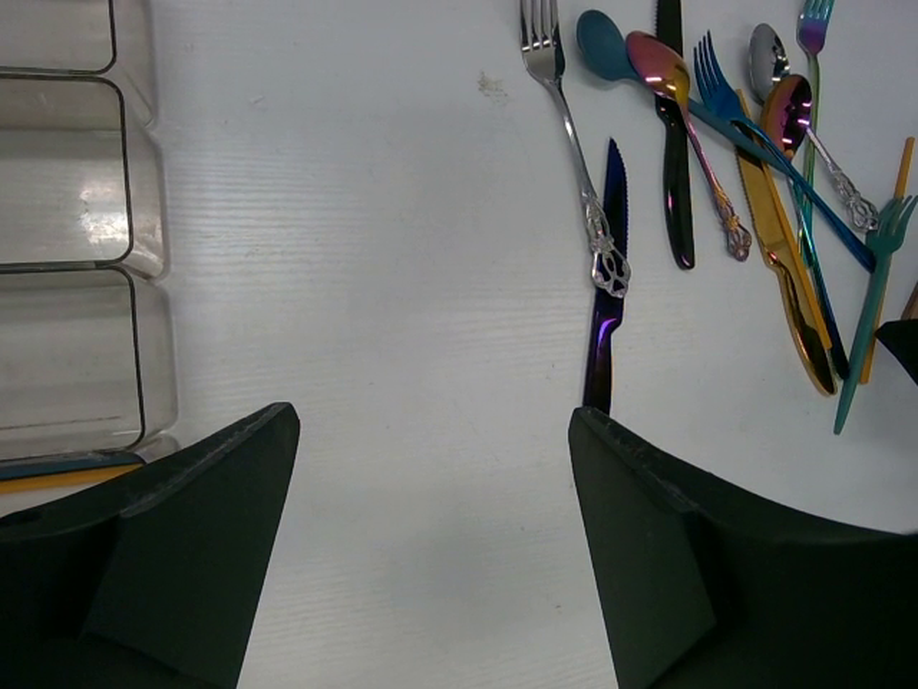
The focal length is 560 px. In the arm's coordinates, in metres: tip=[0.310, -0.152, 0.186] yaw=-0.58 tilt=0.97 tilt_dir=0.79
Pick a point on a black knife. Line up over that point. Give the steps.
Black knife: pixel (677, 190)
Where the gripper would land: (363, 401)
Offset right in the picture ≈ 0.195 m
Offset up in the picture ≈ 0.133 m
Picture right, in the arm's axes = (cos(yaw), sin(yaw)) = (cos(-0.58), sin(-0.58)) = (0.836, -0.548)
Picture up, in the arm's axes = (-sin(yaw), cos(yaw)) = (0.548, 0.836)
Move = offset right × picture right + offset up × picture up = 0.195 × (0.836, -0.548) + 0.133 × (0.548, 0.836) = (0.236, 0.004) m
Goal = tip + move = (0.310, -0.152) + (0.236, 0.004) = (0.546, -0.148) m
Distance to move = √(0.236² + 0.004²) = 0.236 m
Lined up before the move (within 0.02 m)? 0.236 ≥ 0.02, so no
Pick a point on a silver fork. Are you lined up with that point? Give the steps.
Silver fork: pixel (542, 53)
Where the gripper would land: (363, 401)
Offset right in the picture ≈ 0.103 m
Offset up in the picture ≈ 0.208 m
Picture right, in the arm's axes = (cos(yaw), sin(yaw)) = (cos(-0.58), sin(-0.58)) = (0.836, -0.548)
Picture up, in the arm's axes = (-sin(yaw), cos(yaw)) = (0.548, 0.836)
Move = offset right × picture right + offset up × picture up = 0.103 × (0.836, -0.548) + 0.208 × (0.548, 0.836) = (0.200, 0.117) m
Goal = tip + move = (0.310, -0.152) + (0.200, 0.117) = (0.510, -0.035) m
Distance to move = √(0.200² + 0.117²) = 0.232 m
Lined up (within 0.02 m)? 0.232 ≥ 0.02, so no
